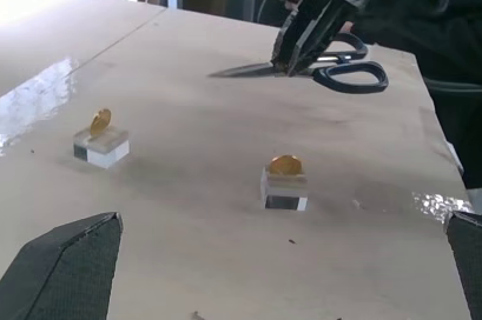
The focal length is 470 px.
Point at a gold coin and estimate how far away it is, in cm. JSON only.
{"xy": [101, 120], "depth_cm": 34.0}
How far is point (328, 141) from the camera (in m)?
0.407
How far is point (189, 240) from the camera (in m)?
0.278
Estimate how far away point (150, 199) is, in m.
0.307
